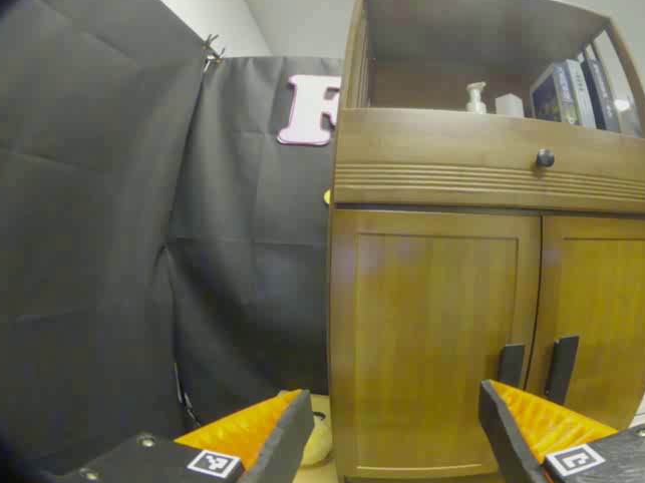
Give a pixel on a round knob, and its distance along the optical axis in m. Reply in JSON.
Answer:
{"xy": [545, 156], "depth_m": 0.265}

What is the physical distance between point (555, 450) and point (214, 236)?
89.3 cm

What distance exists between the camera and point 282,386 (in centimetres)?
84.8

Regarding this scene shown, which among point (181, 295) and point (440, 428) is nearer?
point (440, 428)

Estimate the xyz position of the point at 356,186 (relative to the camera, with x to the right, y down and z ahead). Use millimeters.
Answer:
(33, -62, 314)

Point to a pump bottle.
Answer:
(476, 99)

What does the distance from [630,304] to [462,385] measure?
23.9 cm

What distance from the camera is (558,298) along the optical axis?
0.27 m

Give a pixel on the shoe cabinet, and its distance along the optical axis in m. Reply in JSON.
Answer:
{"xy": [499, 268], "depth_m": 0.288}

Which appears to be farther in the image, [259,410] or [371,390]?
[371,390]

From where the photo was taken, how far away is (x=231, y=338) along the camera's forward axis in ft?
2.83

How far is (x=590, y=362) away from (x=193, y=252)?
3.055 feet

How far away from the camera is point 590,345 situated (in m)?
0.26

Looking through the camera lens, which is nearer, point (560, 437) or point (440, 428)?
point (560, 437)

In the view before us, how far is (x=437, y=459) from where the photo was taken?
304mm

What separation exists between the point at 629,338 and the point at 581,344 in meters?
0.09

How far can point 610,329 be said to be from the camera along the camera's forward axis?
25.0cm

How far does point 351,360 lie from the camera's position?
0.32 m

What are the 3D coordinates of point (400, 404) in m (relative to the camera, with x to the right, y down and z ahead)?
(0.078, 0.210, 0.311)

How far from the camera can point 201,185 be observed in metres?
0.88
